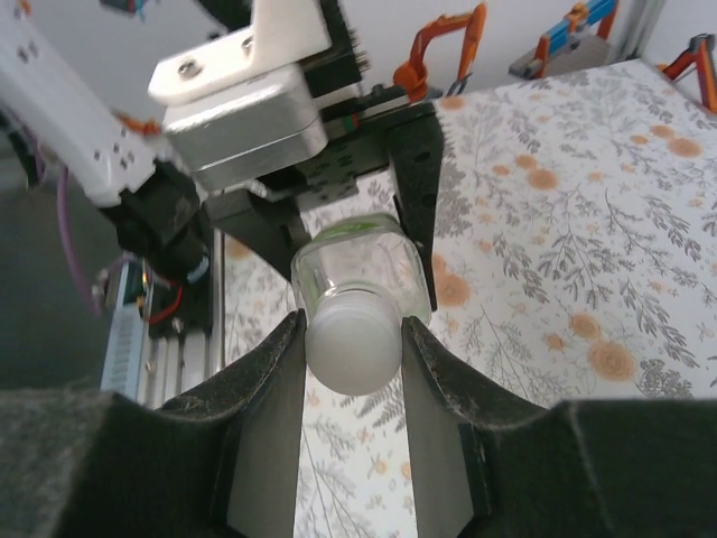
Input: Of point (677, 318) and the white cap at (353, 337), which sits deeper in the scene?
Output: Point (677, 318).
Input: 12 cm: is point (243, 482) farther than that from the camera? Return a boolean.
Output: False
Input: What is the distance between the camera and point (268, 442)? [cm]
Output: 8.1 cm.
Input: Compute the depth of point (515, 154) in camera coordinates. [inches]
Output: 24.5 in.
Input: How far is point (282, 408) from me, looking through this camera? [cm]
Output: 9.7 cm.
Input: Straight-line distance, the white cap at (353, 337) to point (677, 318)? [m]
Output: 0.443 m.
